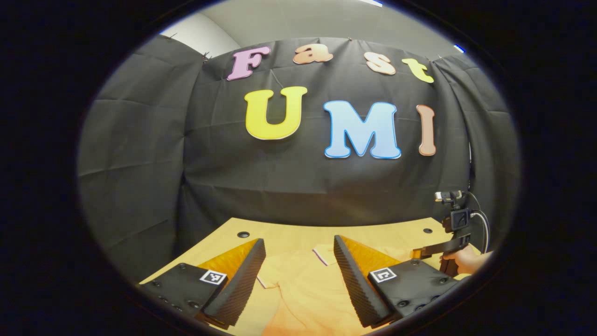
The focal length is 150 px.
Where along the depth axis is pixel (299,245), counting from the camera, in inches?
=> Maybe 20.7 in.
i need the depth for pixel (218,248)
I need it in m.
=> 0.454 m, roughly.
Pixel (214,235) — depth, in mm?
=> Its depth is about 541 mm.
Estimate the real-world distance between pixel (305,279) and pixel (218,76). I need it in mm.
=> Straight line: 1380 mm.
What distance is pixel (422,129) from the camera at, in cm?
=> Approximately 60.9 cm.
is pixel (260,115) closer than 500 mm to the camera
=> nope
